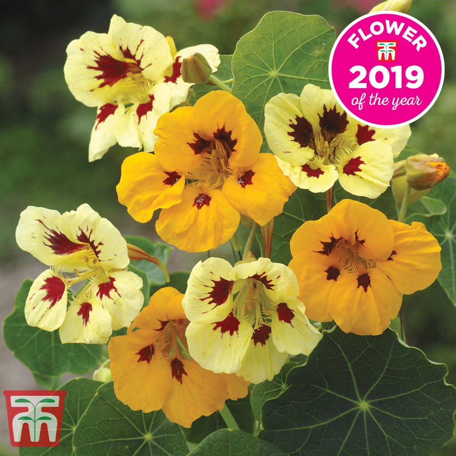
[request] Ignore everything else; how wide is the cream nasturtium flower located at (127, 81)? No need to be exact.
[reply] 5 cm
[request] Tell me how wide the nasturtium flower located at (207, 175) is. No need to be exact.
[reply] 5 cm
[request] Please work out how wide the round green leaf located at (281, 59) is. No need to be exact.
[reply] 4 cm
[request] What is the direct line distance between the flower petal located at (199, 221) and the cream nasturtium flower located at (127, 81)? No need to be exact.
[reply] 7 cm
